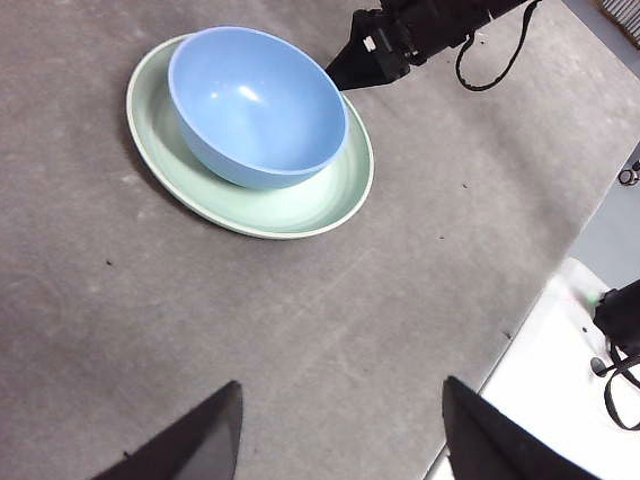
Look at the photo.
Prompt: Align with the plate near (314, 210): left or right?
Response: Left.

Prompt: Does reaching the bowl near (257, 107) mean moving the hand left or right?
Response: Left.

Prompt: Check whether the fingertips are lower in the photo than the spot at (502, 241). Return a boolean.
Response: True.

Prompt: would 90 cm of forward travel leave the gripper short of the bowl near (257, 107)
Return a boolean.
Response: False

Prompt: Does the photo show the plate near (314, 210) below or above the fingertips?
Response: Above.

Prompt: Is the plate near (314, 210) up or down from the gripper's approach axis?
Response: Down.

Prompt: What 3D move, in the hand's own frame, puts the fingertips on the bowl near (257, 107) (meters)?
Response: Left 0.076 m / up 0.048 m / forward 0.362 m.

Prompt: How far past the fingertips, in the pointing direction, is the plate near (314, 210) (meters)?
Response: Approximately 0.311 m.

